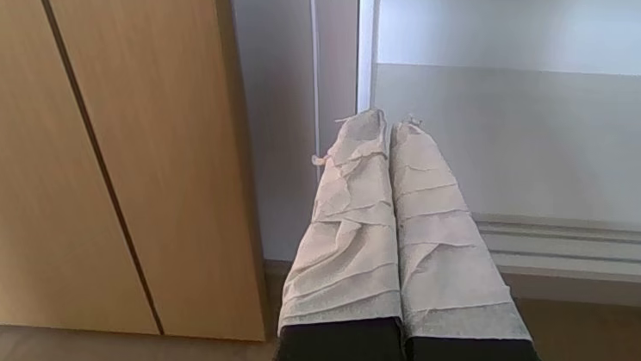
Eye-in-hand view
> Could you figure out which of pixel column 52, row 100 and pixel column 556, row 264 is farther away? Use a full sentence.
Looking at pixel column 52, row 100 and pixel column 556, row 264, the one further back is pixel column 556, row 264.
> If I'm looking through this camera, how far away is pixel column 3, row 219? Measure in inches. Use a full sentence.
The camera is separated from pixel column 3, row 219 by 23.7 inches.
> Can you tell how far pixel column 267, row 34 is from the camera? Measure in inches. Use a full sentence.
The range from the camera to pixel column 267, row 34 is 23.1 inches.
